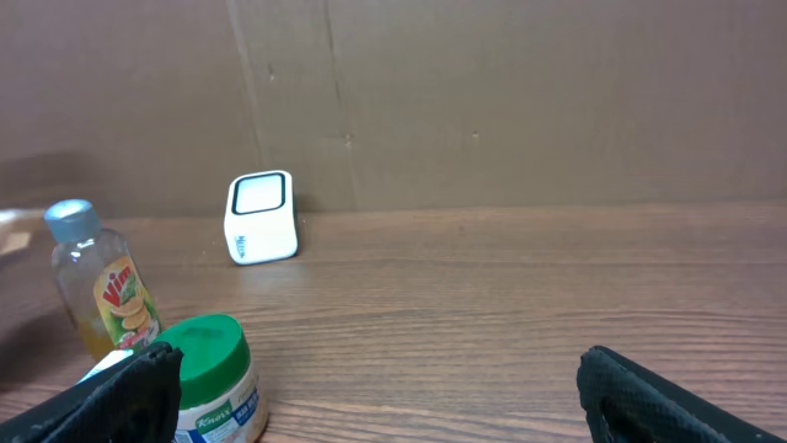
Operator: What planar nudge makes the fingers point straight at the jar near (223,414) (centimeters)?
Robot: 11.0 cm to the left; 15.2 cm down
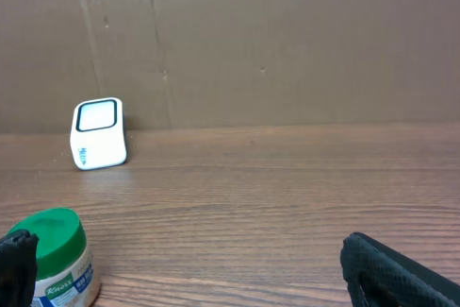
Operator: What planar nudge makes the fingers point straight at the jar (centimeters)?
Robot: 11.1 cm to the left; 15.0 cm down
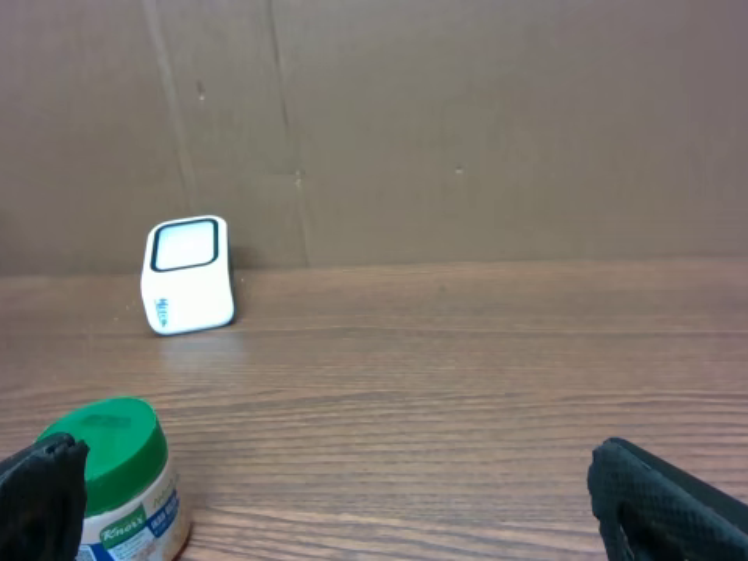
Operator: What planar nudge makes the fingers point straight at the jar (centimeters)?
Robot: 11.1 cm to the left; 15.0 cm down
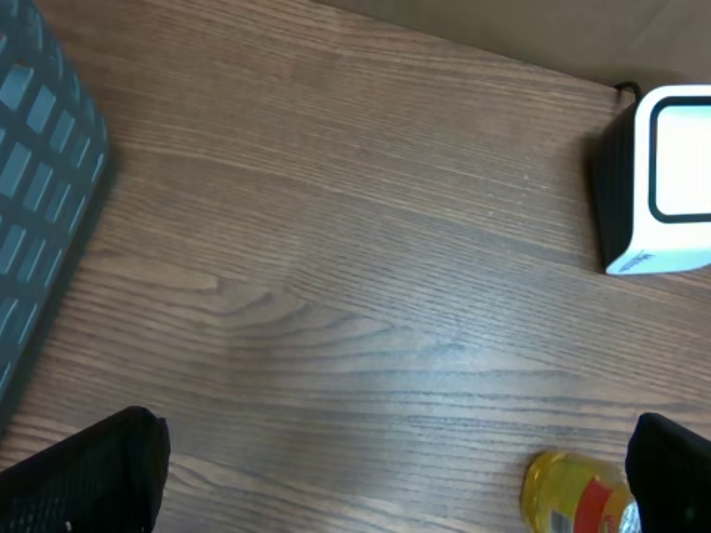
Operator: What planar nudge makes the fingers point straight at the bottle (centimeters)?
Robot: 10.8 cm to the right; 16.9 cm down
